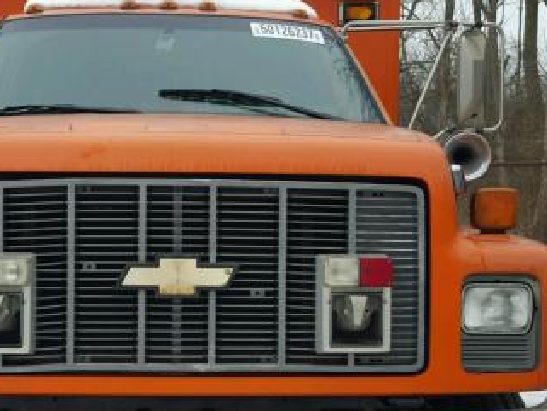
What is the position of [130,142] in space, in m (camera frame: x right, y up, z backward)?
(-0.44, 0.19, -3.37)

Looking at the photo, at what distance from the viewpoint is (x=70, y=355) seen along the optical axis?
327cm

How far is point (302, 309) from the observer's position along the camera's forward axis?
339 cm

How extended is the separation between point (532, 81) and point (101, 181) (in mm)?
16242

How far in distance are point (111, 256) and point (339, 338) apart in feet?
2.46

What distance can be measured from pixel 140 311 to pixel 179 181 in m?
0.41

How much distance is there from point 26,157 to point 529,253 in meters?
1.61

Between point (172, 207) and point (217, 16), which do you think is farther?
point (217, 16)

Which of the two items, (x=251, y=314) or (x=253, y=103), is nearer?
(x=251, y=314)

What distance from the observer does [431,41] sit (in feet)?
78.2

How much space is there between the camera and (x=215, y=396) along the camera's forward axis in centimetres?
334

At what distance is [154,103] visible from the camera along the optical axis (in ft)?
14.5

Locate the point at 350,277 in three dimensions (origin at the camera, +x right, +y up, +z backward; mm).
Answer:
(236, -221, -3369)

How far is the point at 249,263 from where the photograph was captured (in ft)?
11.0

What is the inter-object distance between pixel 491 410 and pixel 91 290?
4.49 ft

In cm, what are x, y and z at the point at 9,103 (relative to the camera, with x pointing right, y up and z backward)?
(-108, 42, -446)

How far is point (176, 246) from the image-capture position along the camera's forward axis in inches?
131

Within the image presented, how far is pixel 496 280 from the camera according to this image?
346cm

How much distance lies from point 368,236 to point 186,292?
60 cm

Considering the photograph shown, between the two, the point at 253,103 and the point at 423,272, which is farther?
the point at 253,103

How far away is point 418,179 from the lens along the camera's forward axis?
349 cm
